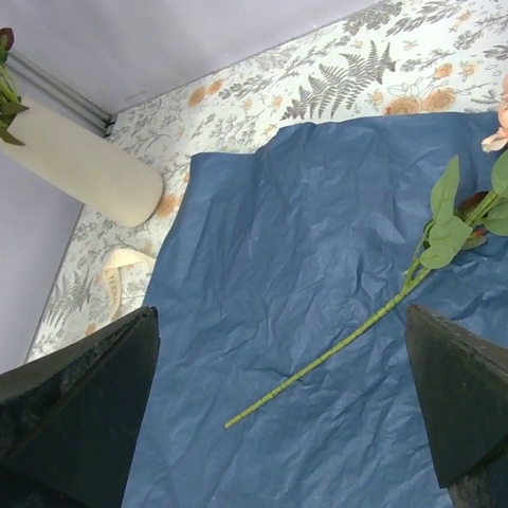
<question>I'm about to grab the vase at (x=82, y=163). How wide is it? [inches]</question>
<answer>3.3 inches</answer>
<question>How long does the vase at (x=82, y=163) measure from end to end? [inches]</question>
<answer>8.1 inches</answer>
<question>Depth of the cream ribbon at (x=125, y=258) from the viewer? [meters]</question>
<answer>0.668 meters</answer>
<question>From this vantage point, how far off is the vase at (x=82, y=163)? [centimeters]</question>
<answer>58.4 centimeters</answer>
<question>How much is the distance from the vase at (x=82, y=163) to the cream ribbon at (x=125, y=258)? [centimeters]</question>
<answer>15.1 centimeters</answer>
